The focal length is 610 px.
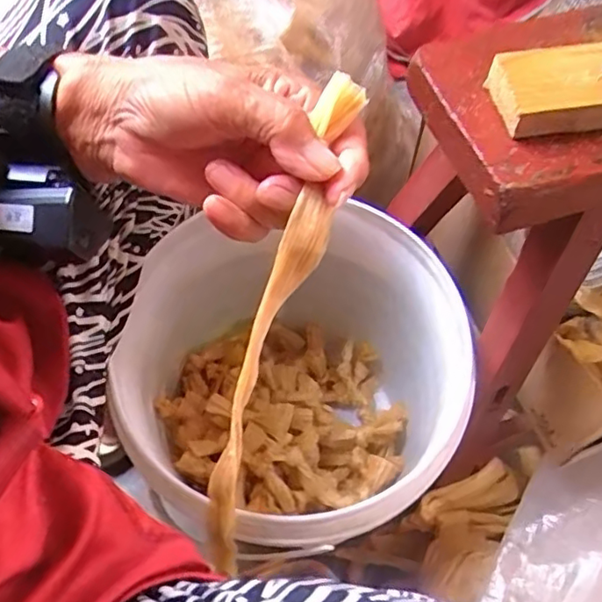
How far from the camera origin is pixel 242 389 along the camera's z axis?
302 mm

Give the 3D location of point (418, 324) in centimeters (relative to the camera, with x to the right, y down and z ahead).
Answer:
(10.0, 2.0, 51.5)

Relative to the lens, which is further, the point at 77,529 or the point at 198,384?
the point at 198,384

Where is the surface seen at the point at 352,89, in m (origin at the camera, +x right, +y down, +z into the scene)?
(0.021, -0.088, 0.253)

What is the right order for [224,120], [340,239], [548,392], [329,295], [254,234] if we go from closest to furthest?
[224,120]
[254,234]
[548,392]
[340,239]
[329,295]

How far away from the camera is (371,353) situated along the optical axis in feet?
2.057

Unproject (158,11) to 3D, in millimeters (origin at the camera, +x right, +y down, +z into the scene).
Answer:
(-89, -180, 377)

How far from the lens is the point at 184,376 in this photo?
59.0cm

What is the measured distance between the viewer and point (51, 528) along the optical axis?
0.270 m

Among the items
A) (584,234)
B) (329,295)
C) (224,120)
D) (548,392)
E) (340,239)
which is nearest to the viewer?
(224,120)

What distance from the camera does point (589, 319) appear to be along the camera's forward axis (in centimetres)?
48.4

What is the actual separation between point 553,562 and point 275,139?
423 mm

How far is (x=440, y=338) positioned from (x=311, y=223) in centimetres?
25.7

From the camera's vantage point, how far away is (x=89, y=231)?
0.293 metres

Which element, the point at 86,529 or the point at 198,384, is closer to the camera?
the point at 86,529

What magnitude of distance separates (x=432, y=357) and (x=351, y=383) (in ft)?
0.465

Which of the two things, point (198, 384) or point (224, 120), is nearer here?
point (224, 120)

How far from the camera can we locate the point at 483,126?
0.334 m

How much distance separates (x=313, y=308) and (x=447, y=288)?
0.661 feet

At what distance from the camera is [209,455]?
1.703ft

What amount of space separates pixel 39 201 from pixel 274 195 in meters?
0.113

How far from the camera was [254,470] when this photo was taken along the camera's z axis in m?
0.511

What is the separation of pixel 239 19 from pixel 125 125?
264 mm
